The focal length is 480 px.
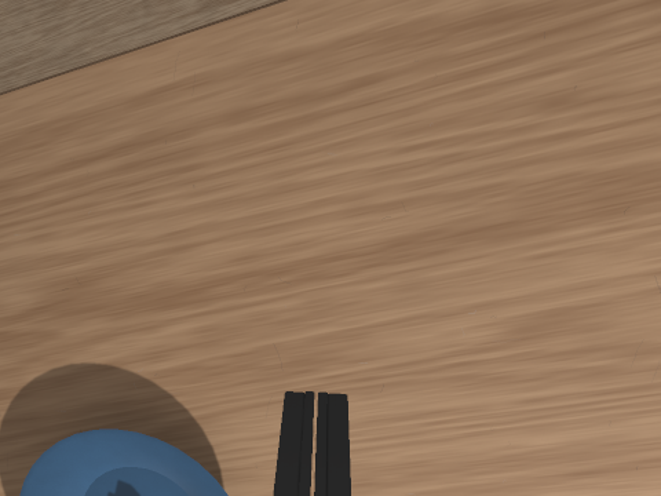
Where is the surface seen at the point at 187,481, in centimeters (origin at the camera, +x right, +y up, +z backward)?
(-7.8, -12.7, -25.9)

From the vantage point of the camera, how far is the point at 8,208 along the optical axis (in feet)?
0.84

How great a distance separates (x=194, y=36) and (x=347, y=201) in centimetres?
10.7

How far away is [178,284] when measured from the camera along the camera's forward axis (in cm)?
25.0

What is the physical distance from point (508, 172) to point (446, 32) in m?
0.07

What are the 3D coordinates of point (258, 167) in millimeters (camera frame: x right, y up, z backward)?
(-35, 39, -233)

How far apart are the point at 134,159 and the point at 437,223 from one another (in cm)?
15.4

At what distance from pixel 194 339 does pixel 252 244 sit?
0.06 m

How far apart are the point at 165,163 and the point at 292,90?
0.07 metres

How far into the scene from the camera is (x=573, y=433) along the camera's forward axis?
9.27 inches

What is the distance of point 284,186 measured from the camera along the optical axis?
0.765ft

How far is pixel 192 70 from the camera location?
0.753 feet

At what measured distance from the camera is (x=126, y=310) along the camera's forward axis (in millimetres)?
257

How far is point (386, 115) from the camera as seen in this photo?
221 millimetres

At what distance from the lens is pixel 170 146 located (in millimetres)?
238

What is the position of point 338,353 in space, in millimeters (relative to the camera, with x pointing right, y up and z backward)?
(4, -53, -245)

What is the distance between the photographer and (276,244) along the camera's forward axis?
0.24 metres
